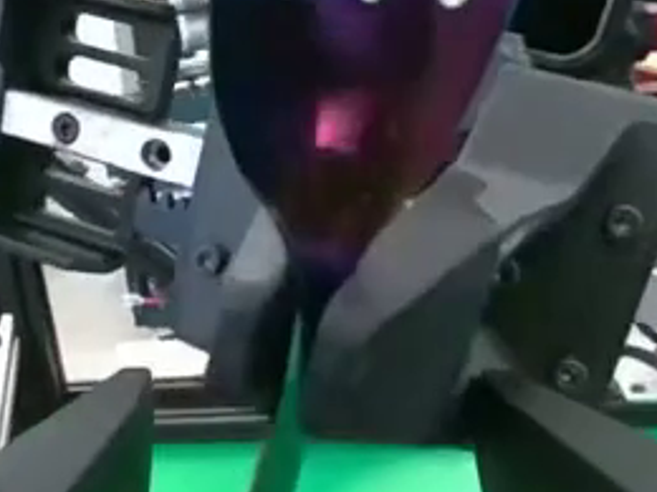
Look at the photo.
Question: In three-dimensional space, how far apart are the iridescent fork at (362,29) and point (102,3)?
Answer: 9.7 cm

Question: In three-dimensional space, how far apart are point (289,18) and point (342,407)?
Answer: 4.4 cm

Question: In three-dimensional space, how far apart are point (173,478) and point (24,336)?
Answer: 14.0 cm

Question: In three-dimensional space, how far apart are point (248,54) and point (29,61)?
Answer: 9.9 cm

